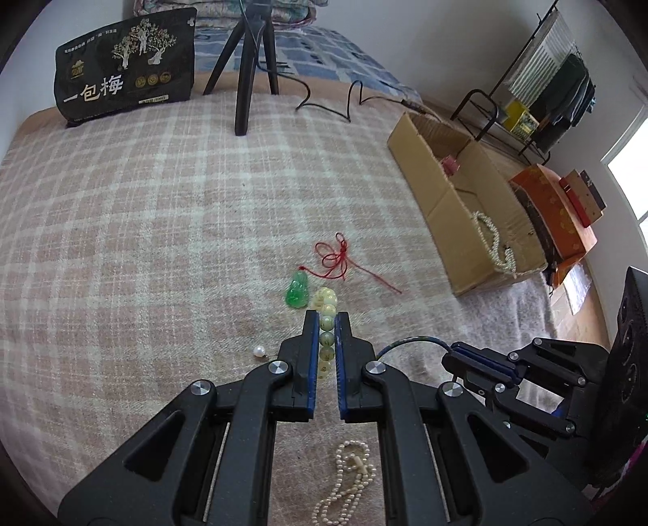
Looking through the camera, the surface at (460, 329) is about 0.223m away.
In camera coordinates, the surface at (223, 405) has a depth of 0.063m.
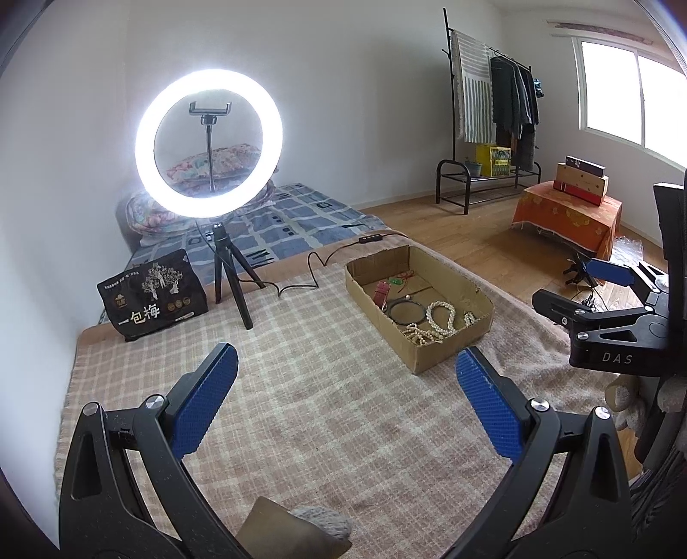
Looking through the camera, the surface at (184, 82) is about 0.276m away.
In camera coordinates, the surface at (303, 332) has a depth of 0.459m.
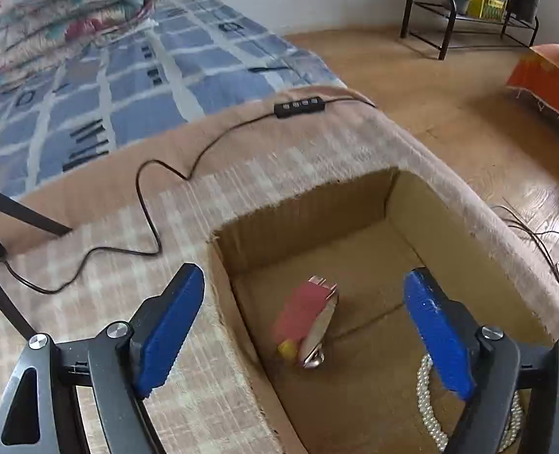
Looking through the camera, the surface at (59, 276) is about 0.242m away.
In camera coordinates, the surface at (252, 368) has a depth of 0.161m.
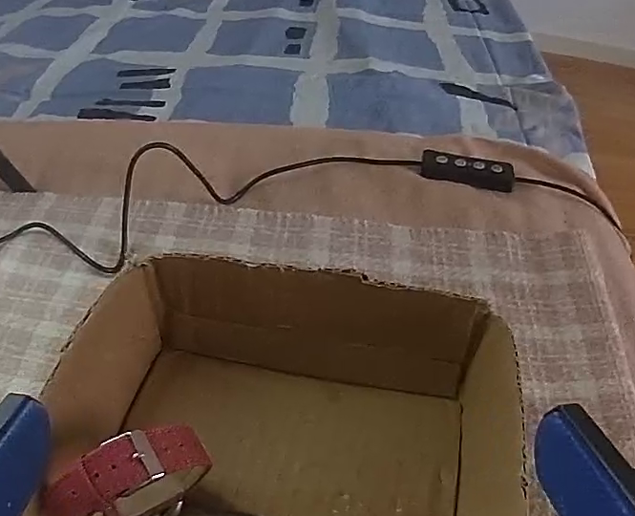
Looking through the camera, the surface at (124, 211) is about 0.379m away.
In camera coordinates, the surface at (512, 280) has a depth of 0.341m.
